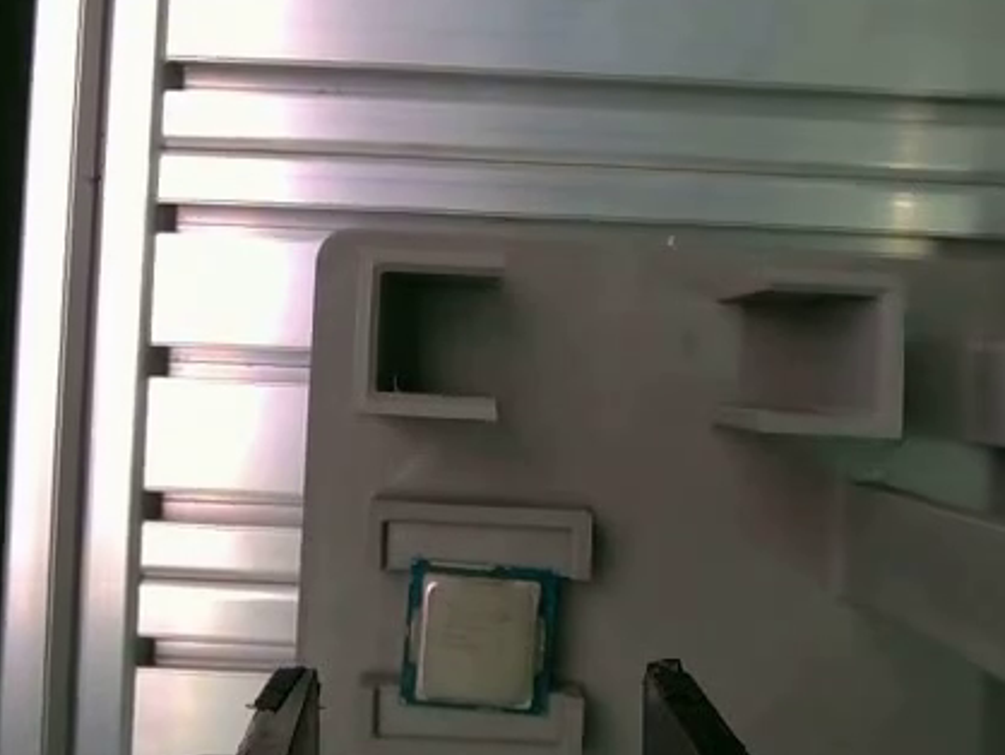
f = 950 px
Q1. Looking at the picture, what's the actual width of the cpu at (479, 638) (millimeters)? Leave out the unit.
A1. 39

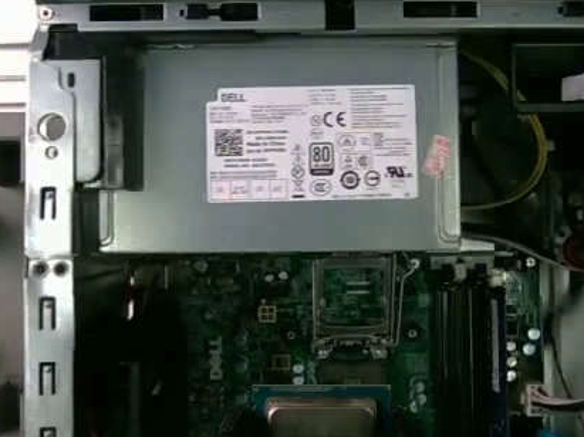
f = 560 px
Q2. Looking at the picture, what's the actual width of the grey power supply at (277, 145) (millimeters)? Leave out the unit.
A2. 79

